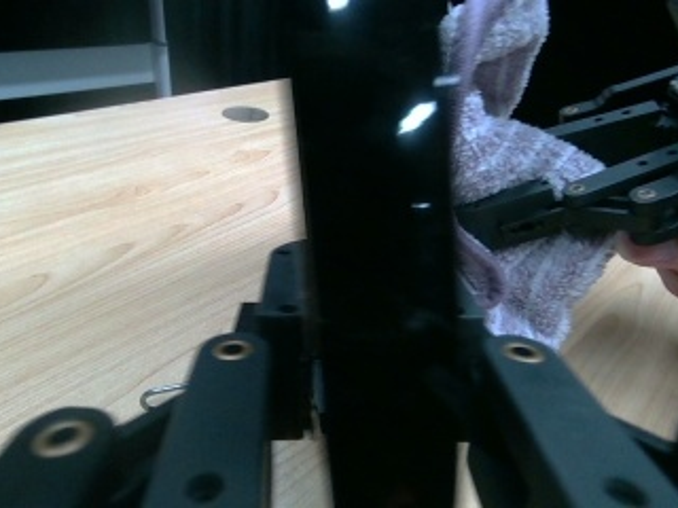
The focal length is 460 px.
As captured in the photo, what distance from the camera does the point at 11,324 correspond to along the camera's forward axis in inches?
8.13

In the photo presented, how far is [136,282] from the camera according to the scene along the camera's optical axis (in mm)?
243

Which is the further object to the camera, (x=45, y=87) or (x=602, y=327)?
(x=45, y=87)

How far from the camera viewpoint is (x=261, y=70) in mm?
2355

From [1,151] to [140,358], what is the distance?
26.0 centimetres

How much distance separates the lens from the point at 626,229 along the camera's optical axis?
182 millimetres

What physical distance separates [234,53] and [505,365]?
2.412 m

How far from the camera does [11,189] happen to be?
0.991 ft

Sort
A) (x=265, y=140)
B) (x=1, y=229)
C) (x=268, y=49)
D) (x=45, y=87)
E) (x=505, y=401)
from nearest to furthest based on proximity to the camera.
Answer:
(x=505, y=401), (x=1, y=229), (x=265, y=140), (x=45, y=87), (x=268, y=49)

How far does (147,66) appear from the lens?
1720 mm

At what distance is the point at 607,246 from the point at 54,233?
294 mm

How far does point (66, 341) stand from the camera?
20.3 centimetres

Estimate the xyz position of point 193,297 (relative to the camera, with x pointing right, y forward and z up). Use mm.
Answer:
(-78, 240, -23)

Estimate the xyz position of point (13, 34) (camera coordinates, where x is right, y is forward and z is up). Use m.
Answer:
(-1.075, 1.434, 0.726)

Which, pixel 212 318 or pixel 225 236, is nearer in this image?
pixel 212 318

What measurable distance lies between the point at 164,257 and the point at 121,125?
0.217 metres

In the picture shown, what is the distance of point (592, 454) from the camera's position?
0.054 metres

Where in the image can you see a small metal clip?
(162,398)
